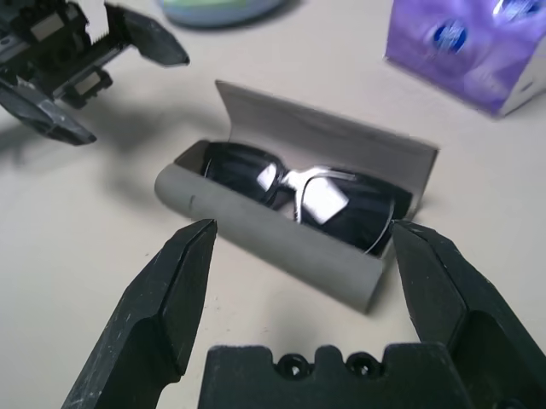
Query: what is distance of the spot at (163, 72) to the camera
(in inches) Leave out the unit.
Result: 13.9
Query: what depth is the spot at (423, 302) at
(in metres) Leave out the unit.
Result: 0.097
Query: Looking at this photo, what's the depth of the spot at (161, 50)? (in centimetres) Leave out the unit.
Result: 23.3
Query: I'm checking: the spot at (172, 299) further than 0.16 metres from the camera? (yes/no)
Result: No.
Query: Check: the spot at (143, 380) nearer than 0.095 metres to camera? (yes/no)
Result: Yes.
